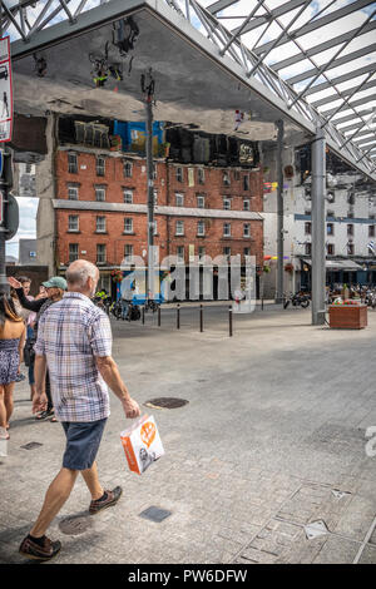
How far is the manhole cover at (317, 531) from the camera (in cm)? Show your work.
Edges: (305, 533), (326, 526)
True size ≈ 17.2 cm
Apparent size = √((326 − 305)² + (533 − 526)²) = 22 px
Focal length ≈ 440 px
Depth = focal length × true size ÷ apparent size = 440 × 17.2 ÷ 22 = 344.0 cm
